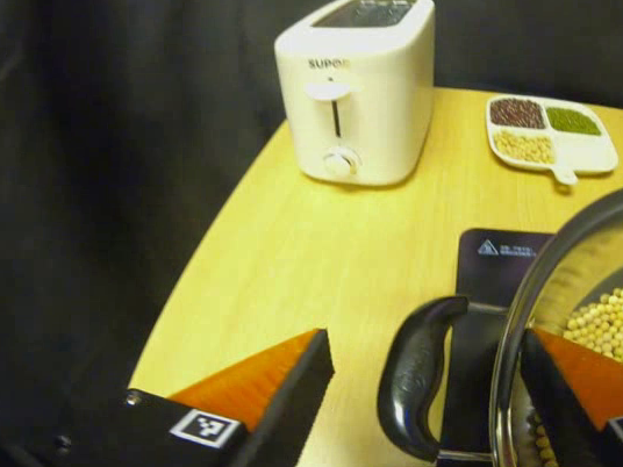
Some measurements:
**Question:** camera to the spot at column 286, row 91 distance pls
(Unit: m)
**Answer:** It's roughly 0.285 meters from the lens.

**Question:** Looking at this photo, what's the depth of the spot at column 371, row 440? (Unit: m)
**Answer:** Close to 0.202 meters.

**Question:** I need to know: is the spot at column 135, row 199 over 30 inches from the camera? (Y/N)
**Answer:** N

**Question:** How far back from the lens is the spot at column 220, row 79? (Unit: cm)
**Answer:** Estimated at 47.7 centimeters.

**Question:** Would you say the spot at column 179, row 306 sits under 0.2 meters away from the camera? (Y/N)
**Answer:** N

